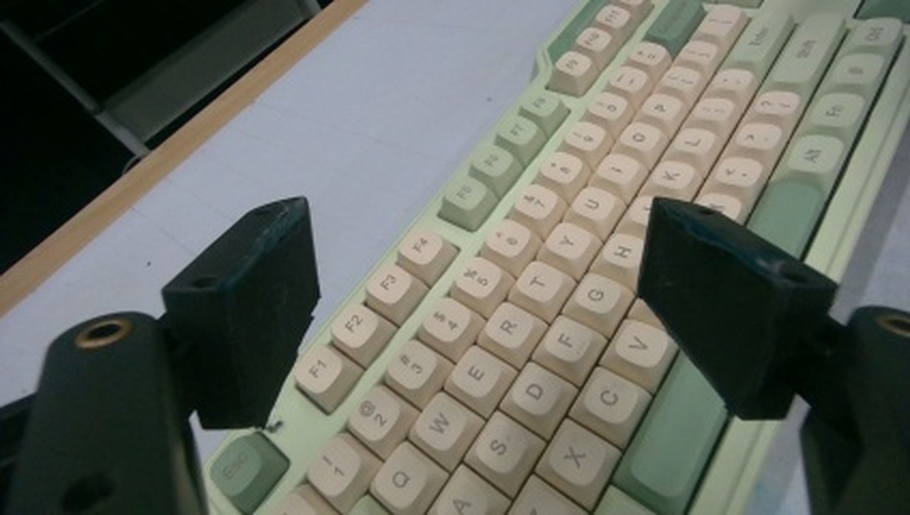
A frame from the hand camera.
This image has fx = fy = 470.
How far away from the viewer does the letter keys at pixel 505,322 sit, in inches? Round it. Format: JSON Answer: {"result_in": 6}
